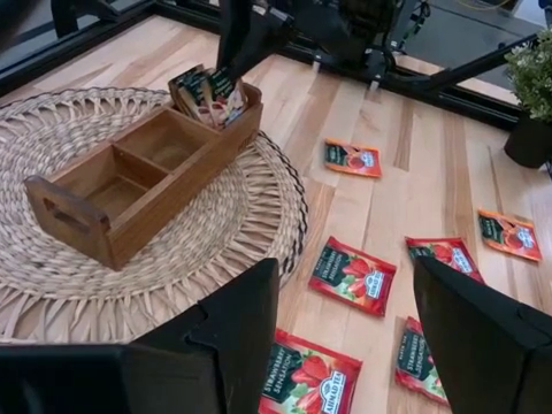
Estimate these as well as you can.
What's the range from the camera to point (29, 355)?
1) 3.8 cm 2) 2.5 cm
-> 1) 3.8 cm
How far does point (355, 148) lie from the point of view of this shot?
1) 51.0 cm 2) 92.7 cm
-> 1) 51.0 cm
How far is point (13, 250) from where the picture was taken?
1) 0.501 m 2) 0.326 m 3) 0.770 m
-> 2) 0.326 m
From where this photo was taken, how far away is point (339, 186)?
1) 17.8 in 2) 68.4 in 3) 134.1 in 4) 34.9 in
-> 1) 17.8 in
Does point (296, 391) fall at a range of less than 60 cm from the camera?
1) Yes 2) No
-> 1) Yes
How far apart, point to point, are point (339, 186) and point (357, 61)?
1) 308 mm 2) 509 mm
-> 1) 308 mm
